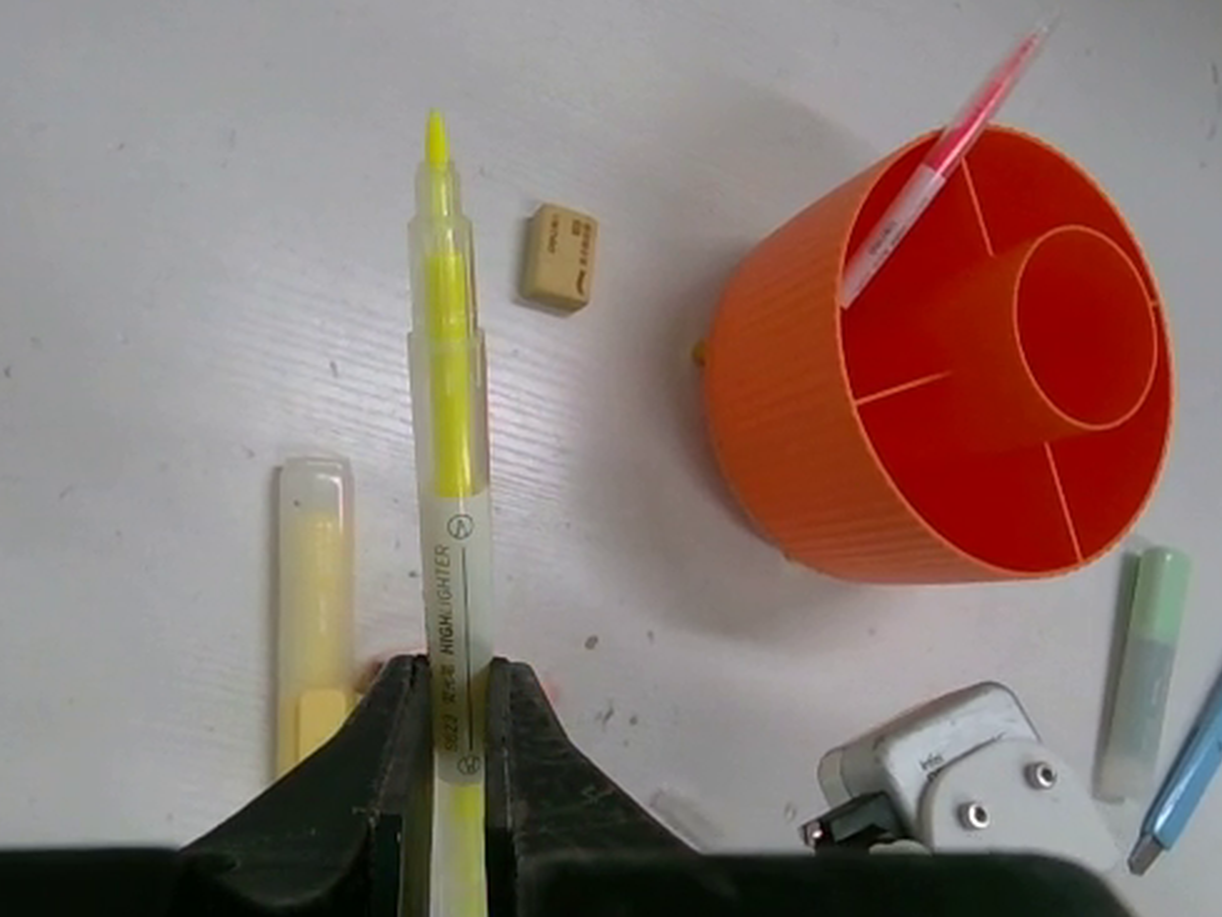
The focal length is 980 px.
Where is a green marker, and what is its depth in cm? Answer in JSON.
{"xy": [1125, 775], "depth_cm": 44.0}
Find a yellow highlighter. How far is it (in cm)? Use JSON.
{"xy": [446, 343], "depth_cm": 12.2}
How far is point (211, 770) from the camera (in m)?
0.300
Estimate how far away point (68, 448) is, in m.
0.291
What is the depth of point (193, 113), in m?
0.311
